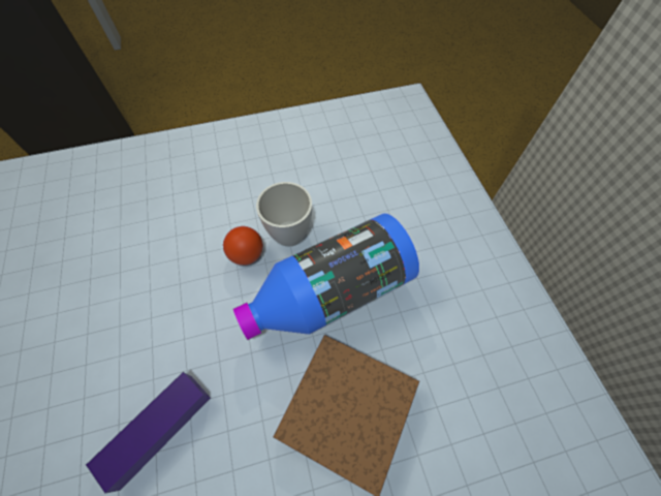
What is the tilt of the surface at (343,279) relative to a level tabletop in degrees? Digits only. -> 29
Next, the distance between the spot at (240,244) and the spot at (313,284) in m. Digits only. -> 0.096
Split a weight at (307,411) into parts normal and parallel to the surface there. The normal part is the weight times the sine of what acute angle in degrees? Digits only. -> 90
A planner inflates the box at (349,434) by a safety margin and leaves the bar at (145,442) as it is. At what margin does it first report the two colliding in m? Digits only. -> 0.067
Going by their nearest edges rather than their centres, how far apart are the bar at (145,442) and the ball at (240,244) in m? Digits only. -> 0.108
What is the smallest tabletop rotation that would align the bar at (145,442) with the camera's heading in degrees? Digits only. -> 42
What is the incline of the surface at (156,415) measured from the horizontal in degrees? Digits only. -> 0
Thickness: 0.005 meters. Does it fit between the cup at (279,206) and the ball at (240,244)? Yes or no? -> yes
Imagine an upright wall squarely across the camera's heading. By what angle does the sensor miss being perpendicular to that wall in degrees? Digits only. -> 29
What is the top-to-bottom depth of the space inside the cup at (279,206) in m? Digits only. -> 0.053
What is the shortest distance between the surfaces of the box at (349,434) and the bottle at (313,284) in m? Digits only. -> 0.006
